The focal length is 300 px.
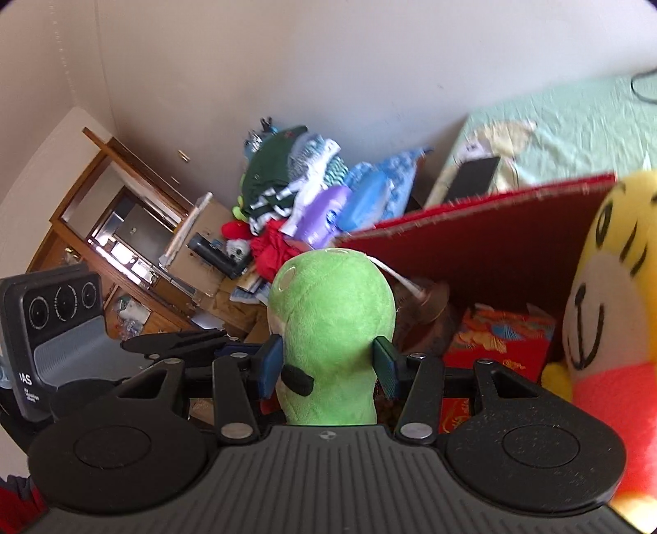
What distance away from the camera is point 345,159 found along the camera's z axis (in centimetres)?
89.6

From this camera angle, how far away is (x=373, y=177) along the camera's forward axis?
0.60 m

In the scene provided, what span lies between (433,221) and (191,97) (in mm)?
1192

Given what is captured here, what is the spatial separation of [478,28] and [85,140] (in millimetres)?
2865

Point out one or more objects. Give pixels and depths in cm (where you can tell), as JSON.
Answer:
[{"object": "red packet", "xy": [501, 337], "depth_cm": 18.9}, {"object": "yellow plush", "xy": [608, 308]}, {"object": "red box", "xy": [493, 230], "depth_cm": 16.8}, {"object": "green plush", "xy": [333, 312], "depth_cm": 13.3}]

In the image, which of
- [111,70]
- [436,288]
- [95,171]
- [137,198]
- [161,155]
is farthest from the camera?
[137,198]

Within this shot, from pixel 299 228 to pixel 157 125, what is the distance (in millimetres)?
1375

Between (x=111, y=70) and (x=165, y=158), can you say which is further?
(x=165, y=158)

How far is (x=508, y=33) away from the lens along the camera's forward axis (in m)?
0.33

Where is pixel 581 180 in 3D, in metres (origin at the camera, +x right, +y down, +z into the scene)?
(0.132, -0.044, 0.115)

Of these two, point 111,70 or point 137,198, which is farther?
point 137,198

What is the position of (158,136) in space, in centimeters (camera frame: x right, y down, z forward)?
(-101.2, -77.0, 149.2)

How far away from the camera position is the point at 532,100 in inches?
15.18

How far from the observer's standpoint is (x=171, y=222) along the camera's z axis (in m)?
3.56

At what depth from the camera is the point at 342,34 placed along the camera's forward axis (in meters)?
0.51

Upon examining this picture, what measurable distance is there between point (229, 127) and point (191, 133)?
351mm

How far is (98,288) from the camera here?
0.17 meters

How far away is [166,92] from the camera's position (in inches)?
40.74
